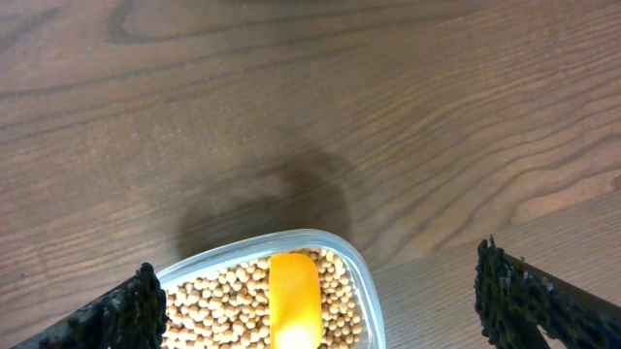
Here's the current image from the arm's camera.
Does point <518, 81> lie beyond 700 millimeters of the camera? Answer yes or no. No.
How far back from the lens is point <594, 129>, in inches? About 12.0 inches.
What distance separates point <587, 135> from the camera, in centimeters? About 30.3 centimeters.
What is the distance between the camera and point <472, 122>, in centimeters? About 29.0 centimeters.
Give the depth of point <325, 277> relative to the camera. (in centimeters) About 21.9 centimeters.
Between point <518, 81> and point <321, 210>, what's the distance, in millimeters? About 222 millimeters.
